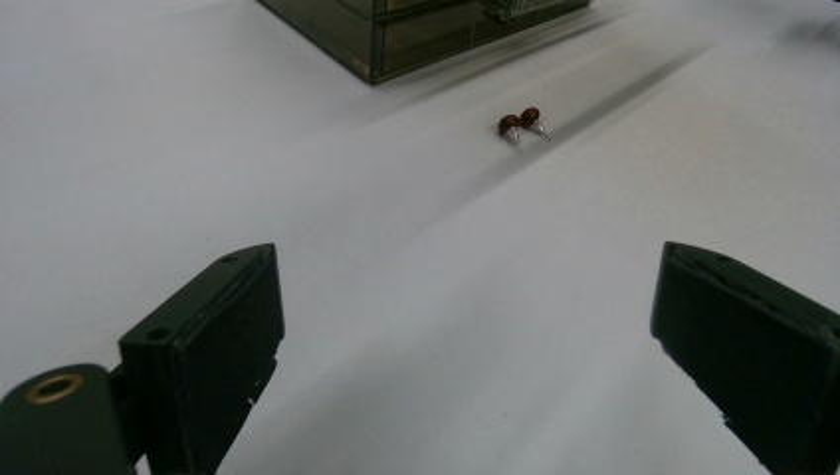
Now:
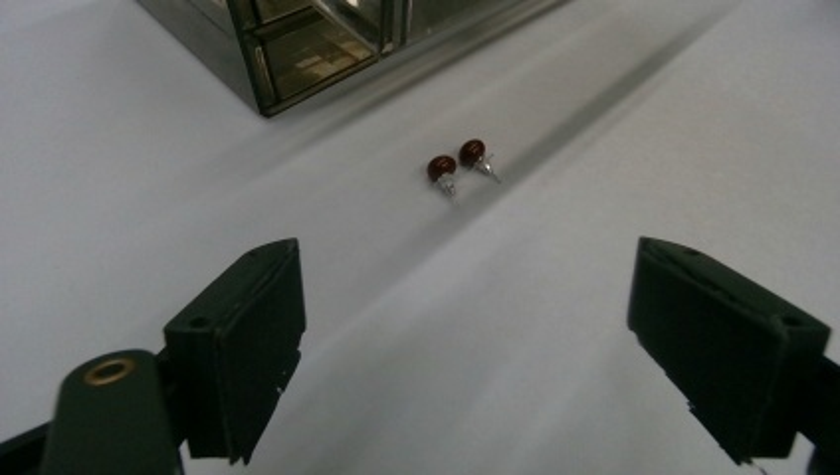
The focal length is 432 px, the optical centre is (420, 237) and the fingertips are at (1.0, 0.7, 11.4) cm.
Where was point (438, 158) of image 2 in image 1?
[507, 116]
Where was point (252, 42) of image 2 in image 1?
[378, 23]
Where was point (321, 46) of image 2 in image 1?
[419, 39]
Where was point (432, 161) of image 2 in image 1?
[503, 118]
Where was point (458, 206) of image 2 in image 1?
[522, 152]
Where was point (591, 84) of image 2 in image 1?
[611, 84]
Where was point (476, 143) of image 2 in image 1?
[533, 110]
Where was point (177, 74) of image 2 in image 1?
[297, 52]
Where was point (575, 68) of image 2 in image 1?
[598, 73]
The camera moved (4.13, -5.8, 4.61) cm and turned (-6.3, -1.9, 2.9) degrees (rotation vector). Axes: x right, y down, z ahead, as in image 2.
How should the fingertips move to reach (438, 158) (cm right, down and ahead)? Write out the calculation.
In image 1: (507, 116)
Lens distortion: small
With the camera's turn undone = (507, 116) rotated by (6.3, 1.9, -2.9) degrees = (518, 57)
Disparity in y = 57 − 158 = -101 px
Pixels from centre = 57 − 237 = -180 px
Depth = (focal length × move down − pixels from centre × move ahead) / disparity = (432 × (-5.8) − (-180) × 4.61) / (-101) = (-2505.6 − (-829.8)) / (-101) = -1675.8 / (-101) = 16.6 cm
Right of the camera = (x − centre x) × depth / focal length = (438 − 420) × 16.6 / 432 = 0.7 cm
Down from the camera = (y − centre y) × depth / focal length = (158 − 237) × 16.6 / 432 = -3.0 cm
Offset = (right, down, depth) − fingertips = (0.7, -3.0, 16.6) − (1.0, 0.7, 11.4) = (-0.3, -3.7, 5.2) cm
Would the fingertips close on that exact spot? no
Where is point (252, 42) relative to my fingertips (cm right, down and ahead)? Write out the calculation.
In image 1: (378, 23)
Lens distortion: small
With the camera's turn undone = (378, 23) rotated by (6.3, 1.9, -2.9) degrees = (378, -37)
Disparity in x = 378 − 252 = 126 px
Pixels from centre = 378 − 420 = -42 px
Depth = (focal length × move right − pixels from centre × move ahead) / disparity = (432 × 4.13 − (-42) × 4.61) / 126 = (1784.16 − (-193.62)) / 126 = 1977.78 / 126 = 15.7 cm
Right of the camera = (x − centre x) × depth / focal length = (252 − 420) × 15.7 / 432 = -6.1 cm
Down from the camera = (y − centre y) × depth / focal length = (42 − 237) × 15.7 / 432 = -7.1 cm
Offset = (right, down, depth) − fingertips = (-6.1, -7.1, 15.7) − (1.0, 0.7, 11.4) = (-7.1, -7.8, 4.3) cm
Would the fingertips close on that exact spot? no
